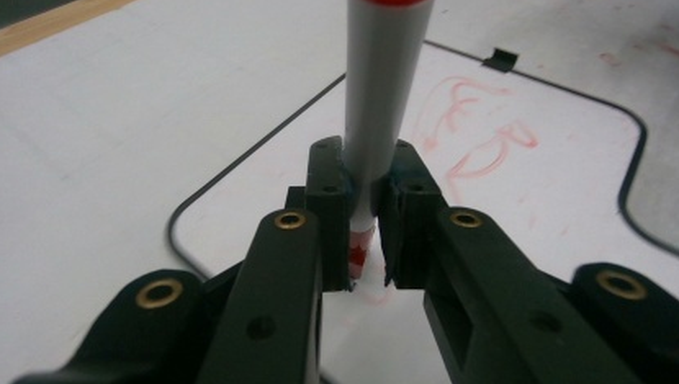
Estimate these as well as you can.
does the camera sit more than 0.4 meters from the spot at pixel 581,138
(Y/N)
N

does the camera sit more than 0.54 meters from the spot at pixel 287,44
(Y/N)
N

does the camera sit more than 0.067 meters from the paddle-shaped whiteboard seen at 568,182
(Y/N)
Y

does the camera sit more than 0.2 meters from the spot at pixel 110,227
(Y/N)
N

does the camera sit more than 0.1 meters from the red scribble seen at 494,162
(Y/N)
Y

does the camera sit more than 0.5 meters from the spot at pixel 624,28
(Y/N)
N

